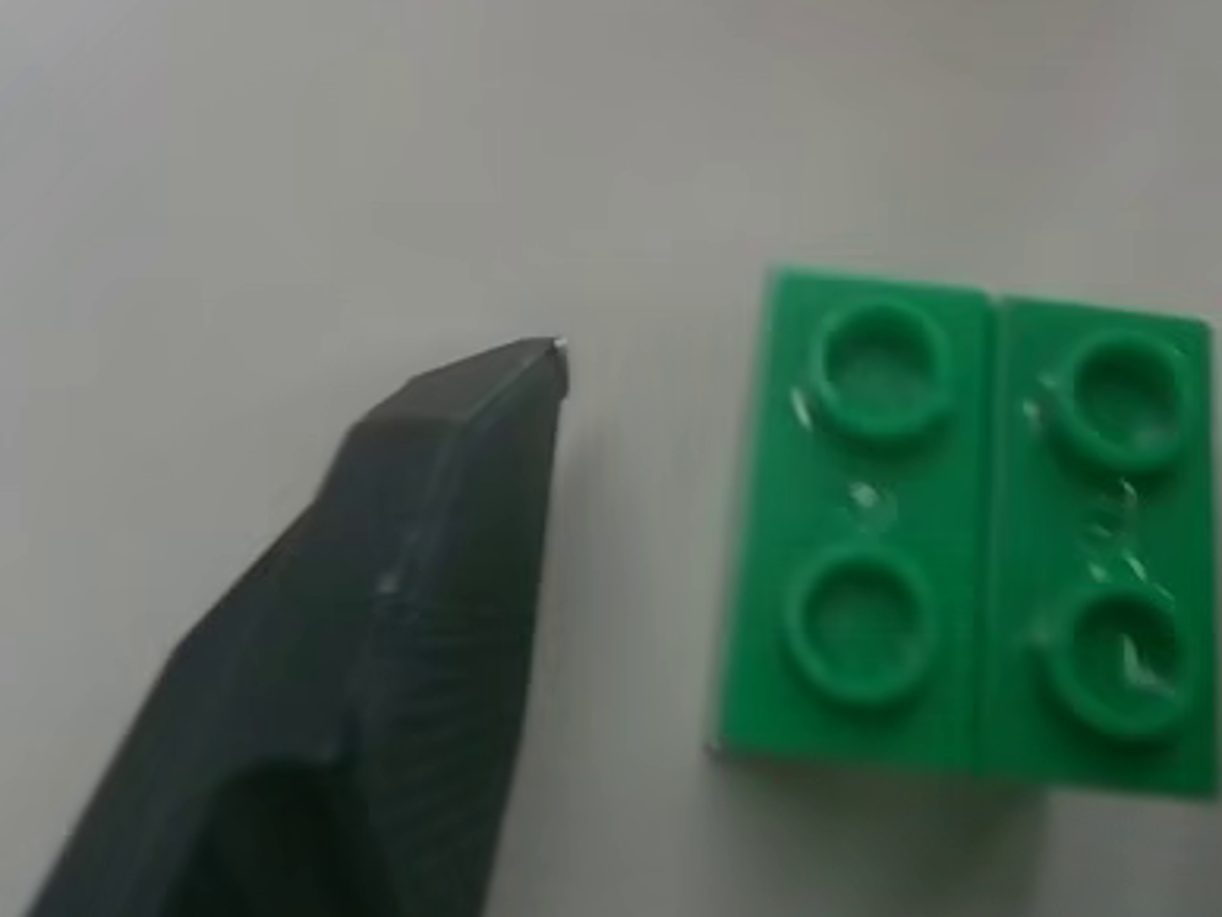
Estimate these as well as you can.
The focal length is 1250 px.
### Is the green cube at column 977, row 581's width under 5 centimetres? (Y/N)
Y

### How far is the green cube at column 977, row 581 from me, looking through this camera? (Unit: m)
0.083 metres

